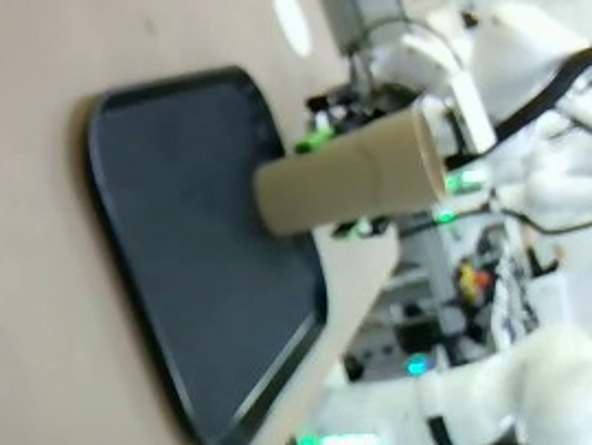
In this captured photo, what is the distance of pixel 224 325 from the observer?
59.7 centimetres

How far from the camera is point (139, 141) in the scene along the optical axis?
548 millimetres

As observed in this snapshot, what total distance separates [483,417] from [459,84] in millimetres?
468

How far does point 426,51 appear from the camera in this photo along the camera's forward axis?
2.528ft

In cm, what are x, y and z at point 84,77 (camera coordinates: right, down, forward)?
(-13.5, -9.7, 50.8)

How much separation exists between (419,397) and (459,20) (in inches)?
66.07

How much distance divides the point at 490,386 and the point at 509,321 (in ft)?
5.43

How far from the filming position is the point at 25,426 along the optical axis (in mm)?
369

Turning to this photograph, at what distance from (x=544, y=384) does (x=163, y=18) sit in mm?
634

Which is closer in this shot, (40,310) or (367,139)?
(40,310)

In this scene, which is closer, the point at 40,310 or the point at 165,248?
the point at 40,310

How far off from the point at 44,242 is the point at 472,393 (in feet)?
2.40

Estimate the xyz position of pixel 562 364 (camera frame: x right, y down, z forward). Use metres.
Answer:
(0.335, 0.167, 0.956)

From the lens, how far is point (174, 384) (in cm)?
49.1

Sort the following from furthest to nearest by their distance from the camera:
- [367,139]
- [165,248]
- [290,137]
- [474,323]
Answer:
1. [474,323]
2. [290,137]
3. [367,139]
4. [165,248]

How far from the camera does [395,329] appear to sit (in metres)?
2.73

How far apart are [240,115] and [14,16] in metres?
0.31

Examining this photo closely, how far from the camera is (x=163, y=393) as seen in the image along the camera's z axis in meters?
0.49

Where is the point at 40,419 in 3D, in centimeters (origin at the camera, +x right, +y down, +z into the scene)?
(-12.7, 9.8, 38.0)

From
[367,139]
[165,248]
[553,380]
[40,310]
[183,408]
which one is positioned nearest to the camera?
[40,310]

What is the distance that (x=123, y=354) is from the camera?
46.6 cm

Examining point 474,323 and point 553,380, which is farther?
point 474,323

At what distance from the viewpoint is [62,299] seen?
0.43 meters
